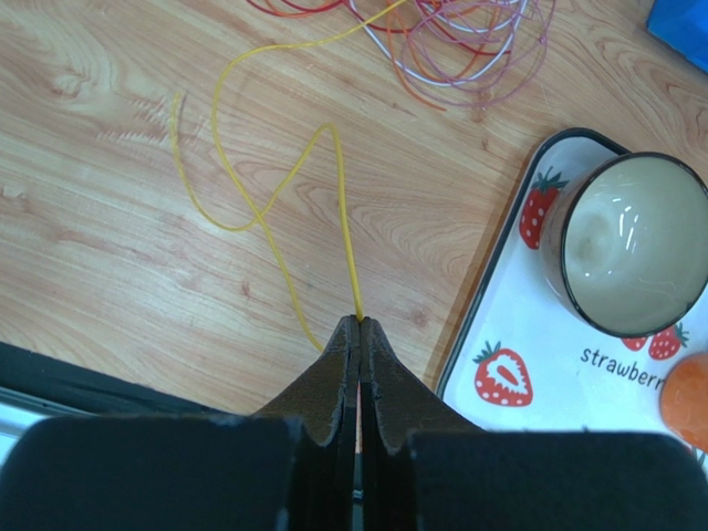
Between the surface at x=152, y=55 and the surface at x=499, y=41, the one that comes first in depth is the surface at x=152, y=55.
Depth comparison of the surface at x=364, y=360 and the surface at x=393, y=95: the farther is the surface at x=393, y=95.
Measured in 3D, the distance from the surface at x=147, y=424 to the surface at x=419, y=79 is 34.9 cm.
